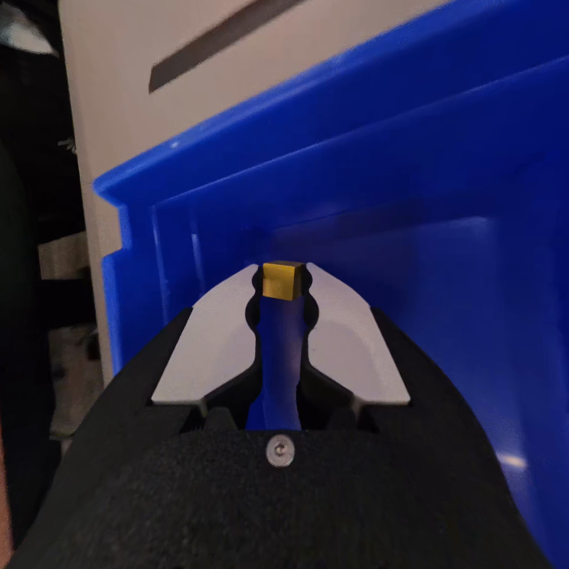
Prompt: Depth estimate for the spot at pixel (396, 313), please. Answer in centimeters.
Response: ~15.6 centimeters.

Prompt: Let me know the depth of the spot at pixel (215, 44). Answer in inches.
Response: ~7.9 inches.

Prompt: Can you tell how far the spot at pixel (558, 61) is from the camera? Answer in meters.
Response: ~0.068 meters.

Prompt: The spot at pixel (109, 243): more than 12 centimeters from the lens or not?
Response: Yep.

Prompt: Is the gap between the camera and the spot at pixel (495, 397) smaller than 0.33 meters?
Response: Yep.

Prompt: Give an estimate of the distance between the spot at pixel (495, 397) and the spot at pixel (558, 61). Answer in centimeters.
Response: ~15.3 centimeters.

